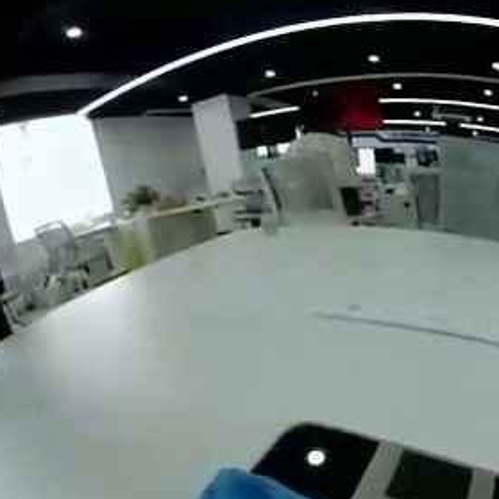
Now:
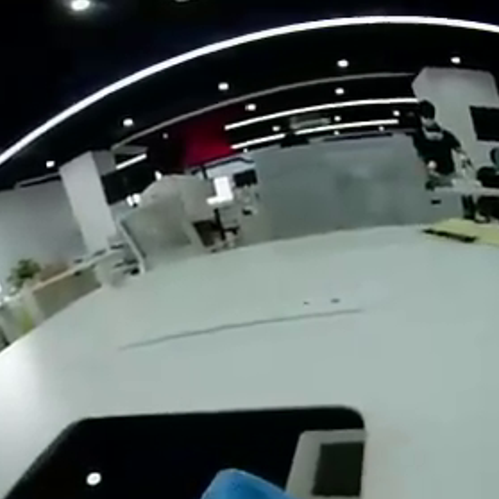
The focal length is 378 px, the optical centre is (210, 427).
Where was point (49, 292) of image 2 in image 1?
[164, 223]
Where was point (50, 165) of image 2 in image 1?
[183, 100]
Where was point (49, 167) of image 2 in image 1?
[181, 101]
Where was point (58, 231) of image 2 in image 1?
[182, 166]
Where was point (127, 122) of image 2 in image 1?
[269, 73]
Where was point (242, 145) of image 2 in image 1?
[382, 122]
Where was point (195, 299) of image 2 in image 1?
[395, 278]
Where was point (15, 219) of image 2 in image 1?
[138, 145]
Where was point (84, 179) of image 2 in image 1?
[217, 120]
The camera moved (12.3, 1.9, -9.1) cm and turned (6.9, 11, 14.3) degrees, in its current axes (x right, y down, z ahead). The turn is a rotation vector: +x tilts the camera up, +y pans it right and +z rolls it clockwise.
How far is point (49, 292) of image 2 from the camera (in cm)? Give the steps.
Match in image 1: (164, 223)
Lens distortion: too large to triangulate
Depth ≈ 341.3 cm
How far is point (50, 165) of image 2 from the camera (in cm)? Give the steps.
Match in image 1: (183, 100)
Lens distortion: too large to triangulate
Depth ≈ 452.8 cm
